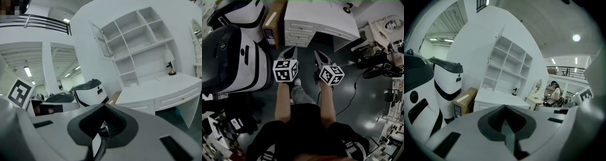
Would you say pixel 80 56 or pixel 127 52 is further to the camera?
pixel 80 56

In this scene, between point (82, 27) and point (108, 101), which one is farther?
point (82, 27)

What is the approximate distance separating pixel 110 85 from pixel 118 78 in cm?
44.8

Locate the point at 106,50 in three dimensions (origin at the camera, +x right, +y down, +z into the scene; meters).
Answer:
(0.070, -0.416, 0.748)

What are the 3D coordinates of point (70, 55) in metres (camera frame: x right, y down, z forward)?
(-1.581, -1.247, 2.699)

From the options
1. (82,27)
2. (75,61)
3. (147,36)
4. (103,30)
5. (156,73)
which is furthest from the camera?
(75,61)

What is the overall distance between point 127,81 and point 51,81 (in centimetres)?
156.2

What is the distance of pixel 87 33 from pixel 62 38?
35.38 inches

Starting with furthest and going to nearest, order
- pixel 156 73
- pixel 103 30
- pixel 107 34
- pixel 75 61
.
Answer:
pixel 75 61 → pixel 107 34 → pixel 103 30 → pixel 156 73

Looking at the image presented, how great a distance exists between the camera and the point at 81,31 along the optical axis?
1387 millimetres

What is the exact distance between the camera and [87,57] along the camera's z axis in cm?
148.3

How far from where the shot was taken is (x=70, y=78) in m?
5.59

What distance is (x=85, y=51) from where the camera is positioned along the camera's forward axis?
1465 mm

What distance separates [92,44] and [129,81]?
1.24 metres

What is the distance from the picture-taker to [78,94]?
916mm

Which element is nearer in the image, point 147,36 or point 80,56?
point 147,36

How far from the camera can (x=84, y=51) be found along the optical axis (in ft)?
4.88

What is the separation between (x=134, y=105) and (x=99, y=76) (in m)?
1.04

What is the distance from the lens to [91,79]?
1.58 m

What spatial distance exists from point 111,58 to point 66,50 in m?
2.27

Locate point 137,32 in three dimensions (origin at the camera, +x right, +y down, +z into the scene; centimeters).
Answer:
(57.2, -76.8, 66.1)

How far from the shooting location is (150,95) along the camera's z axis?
46.8 centimetres

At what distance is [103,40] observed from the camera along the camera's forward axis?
770 mm
